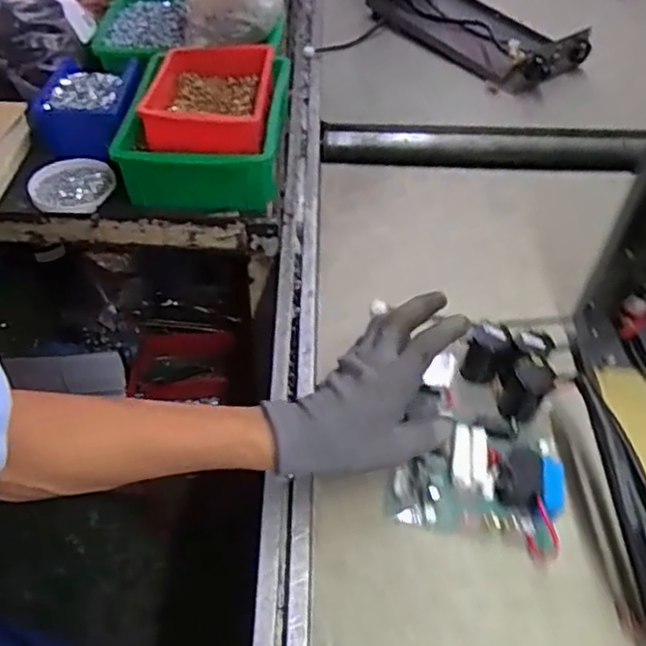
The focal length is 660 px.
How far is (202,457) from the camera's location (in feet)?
1.562

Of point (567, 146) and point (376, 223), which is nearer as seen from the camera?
point (376, 223)

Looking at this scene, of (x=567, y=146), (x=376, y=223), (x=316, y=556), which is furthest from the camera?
(x=567, y=146)

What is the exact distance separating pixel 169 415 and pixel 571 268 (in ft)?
1.621

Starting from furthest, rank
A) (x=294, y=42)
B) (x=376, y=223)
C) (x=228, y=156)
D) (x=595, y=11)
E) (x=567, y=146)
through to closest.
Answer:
(x=595, y=11) > (x=294, y=42) > (x=567, y=146) > (x=376, y=223) > (x=228, y=156)

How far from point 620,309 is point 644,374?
0.066 meters

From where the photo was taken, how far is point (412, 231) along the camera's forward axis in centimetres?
80.2

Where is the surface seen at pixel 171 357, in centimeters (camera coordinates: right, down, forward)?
(-23.7, 5.5, 102.5)

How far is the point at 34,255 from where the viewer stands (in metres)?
1.011

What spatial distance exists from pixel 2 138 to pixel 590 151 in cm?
77.6

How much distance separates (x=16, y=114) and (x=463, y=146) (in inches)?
22.79

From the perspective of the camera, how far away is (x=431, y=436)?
0.507 metres

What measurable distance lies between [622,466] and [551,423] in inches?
3.70

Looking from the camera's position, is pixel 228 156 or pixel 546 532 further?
pixel 228 156

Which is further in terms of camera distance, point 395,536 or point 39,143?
point 39,143

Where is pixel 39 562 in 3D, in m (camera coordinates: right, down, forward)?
(-0.514, 0.433, 1.137)

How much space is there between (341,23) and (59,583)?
3.539 ft

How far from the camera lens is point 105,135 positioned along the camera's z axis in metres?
0.799

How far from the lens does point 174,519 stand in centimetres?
120.6

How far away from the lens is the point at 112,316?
1061 millimetres

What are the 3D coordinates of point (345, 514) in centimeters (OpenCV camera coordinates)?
(1.8, 15.3, 51.7)

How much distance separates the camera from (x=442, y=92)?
1022 mm

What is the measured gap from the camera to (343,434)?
48.5cm
